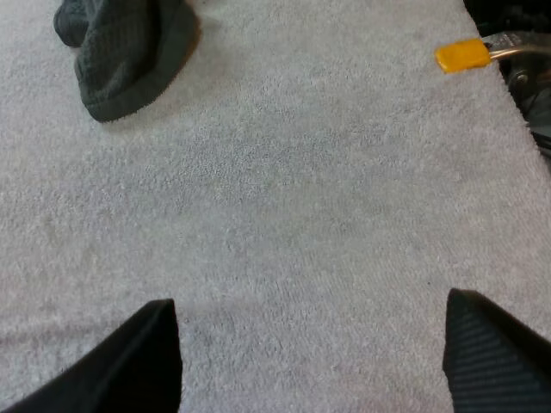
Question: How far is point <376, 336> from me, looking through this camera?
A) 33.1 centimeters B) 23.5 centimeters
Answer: B

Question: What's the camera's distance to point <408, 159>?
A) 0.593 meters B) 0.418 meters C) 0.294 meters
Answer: C

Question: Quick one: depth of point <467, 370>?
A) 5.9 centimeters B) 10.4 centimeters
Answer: B

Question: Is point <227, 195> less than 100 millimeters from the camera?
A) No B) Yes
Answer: A

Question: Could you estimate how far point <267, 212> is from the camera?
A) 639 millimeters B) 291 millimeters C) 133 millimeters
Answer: B

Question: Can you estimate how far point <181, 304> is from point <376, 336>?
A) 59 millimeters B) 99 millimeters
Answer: B

